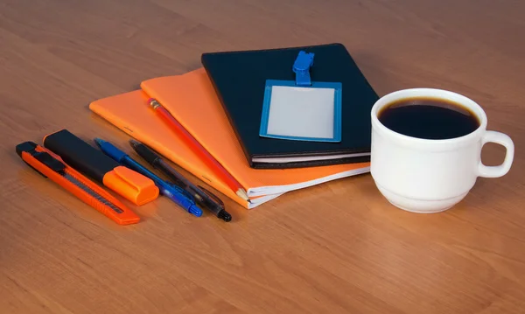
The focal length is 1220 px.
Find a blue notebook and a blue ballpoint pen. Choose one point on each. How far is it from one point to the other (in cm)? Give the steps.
Blue notebook: at (278, 65), depth ≈ 101.5 cm
Blue ballpoint pen: at (158, 181), depth ≈ 89.9 cm
Difference in the image plane ≈ 13.1 cm
Depth difference = 101.5 − 89.9 = 11.6 cm
Distance = √(difference in the image plane² + depth difference²) = √(13.1² + 11.6²) = 17.5 cm
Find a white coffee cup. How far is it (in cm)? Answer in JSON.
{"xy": [431, 158], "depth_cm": 82.5}
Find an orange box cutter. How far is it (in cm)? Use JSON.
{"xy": [74, 183], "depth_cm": 89.2}
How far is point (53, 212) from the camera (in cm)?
87.6
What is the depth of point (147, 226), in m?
0.863
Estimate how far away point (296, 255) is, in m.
0.834
